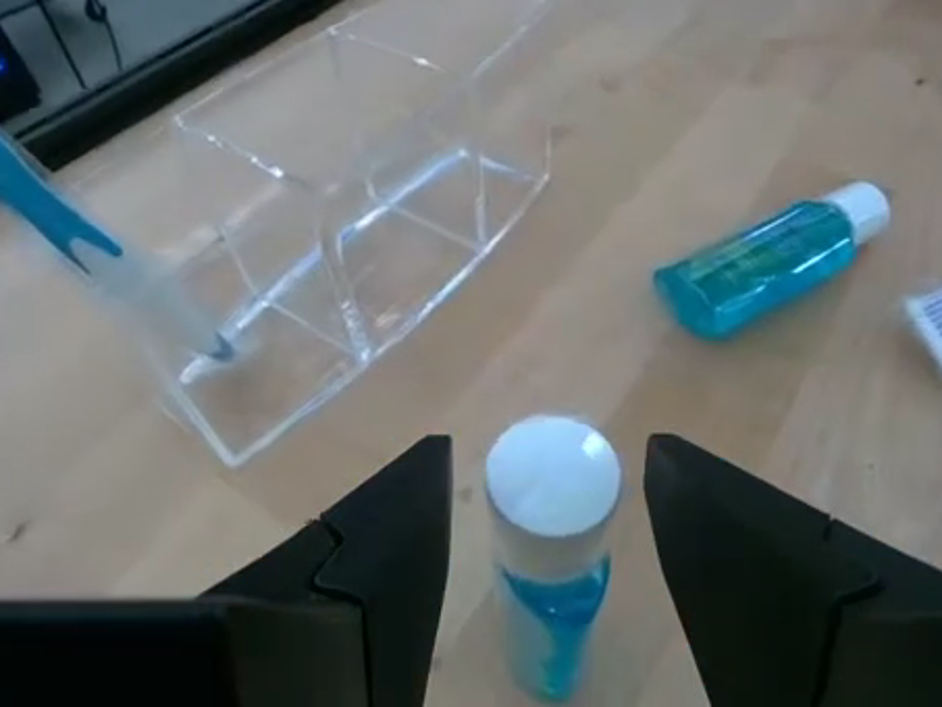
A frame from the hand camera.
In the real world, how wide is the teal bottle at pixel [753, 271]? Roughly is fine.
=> 3 centimetres
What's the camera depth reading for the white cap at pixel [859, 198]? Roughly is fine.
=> 25 centimetres
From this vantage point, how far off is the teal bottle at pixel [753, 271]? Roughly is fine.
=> 23 centimetres
